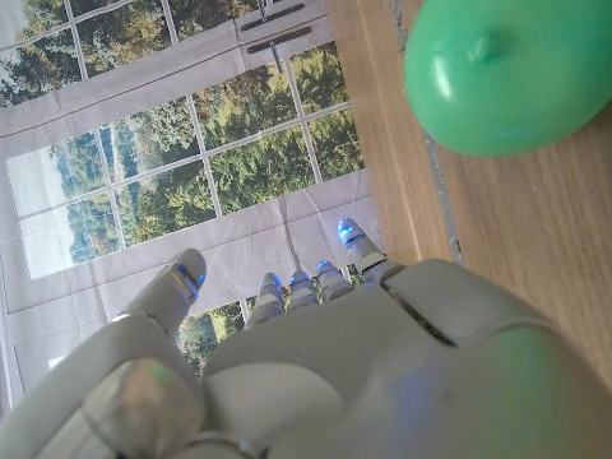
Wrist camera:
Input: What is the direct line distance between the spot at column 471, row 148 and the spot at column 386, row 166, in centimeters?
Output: About 29.4 centimeters, straight-line.
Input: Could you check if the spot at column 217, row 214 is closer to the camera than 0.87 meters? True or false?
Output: true
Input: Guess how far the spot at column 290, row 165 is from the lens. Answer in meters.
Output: 0.531 meters.
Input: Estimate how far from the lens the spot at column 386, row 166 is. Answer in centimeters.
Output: It's roughly 40.1 centimeters from the lens.
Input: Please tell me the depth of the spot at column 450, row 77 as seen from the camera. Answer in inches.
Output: Its depth is about 4.1 inches.
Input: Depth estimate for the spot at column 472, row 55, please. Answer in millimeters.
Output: Somewhere near 97 millimeters.
